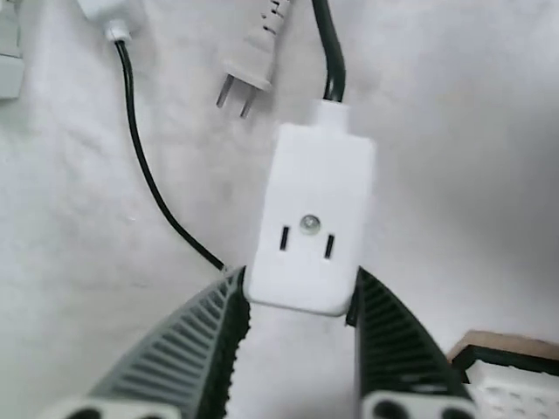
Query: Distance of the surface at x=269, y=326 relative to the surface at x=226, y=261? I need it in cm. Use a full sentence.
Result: Measured point to point, the surface at x=226, y=261 and the surface at x=269, y=326 are 4.3 cm apart.
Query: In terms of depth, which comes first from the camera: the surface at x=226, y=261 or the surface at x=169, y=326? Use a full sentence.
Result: Of the surface at x=226, y=261 and the surface at x=169, y=326, the shallower in depth is the surface at x=169, y=326.
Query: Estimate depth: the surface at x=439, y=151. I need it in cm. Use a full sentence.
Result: The depth at the surface at x=439, y=151 is 18.1 cm.
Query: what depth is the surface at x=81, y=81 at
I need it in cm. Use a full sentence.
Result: The surface at x=81, y=81 lies at roughly 19.6 cm from the camera.
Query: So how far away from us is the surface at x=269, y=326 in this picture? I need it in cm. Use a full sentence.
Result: From the lens, the surface at x=269, y=326 is about 21.5 cm away.
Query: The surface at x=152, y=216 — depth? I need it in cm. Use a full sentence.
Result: By my estimate, the surface at x=152, y=216 is 20.9 cm from the camera.
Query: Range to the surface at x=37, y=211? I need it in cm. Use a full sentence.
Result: Seen from the camera, the surface at x=37, y=211 lies at a depth of 21.8 cm.
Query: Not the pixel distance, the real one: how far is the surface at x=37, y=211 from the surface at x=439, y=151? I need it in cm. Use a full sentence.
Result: The surface at x=37, y=211 and the surface at x=439, y=151 sit about 21.1 cm from each other.
